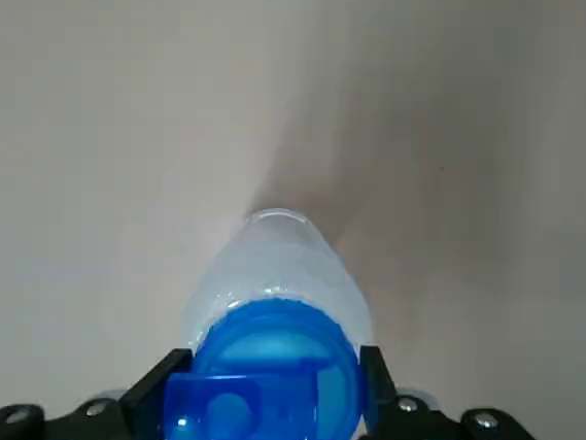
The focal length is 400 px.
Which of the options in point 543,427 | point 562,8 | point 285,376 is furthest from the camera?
point 543,427

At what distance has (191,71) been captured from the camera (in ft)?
1.21

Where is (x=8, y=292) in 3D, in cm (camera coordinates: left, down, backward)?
(28.0, 7.1, -39.2)

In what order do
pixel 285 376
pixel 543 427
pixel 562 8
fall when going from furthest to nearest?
pixel 543 427, pixel 562 8, pixel 285 376

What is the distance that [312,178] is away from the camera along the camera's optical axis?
0.38m

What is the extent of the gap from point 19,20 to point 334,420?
1.413 feet

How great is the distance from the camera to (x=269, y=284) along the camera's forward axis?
6.33 inches

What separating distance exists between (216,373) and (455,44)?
357 millimetres

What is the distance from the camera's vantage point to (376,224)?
0.38 metres

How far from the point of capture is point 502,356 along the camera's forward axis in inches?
15.37

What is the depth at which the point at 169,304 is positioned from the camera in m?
0.39

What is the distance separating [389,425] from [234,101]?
1.077 feet

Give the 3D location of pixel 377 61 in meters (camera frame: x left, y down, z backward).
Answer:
(-0.077, -0.144, -0.364)

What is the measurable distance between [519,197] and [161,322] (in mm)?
366

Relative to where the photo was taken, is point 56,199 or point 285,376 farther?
point 56,199

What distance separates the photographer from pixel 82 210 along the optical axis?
0.38 metres

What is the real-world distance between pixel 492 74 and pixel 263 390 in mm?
358

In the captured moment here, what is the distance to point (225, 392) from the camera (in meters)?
0.12

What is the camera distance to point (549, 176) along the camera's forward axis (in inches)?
14.64

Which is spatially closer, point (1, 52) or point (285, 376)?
point (285, 376)

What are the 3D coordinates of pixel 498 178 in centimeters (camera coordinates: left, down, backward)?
(-19.4, -3.9, -37.3)

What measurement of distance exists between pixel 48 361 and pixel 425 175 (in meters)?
0.41

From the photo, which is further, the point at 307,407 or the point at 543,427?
the point at 543,427
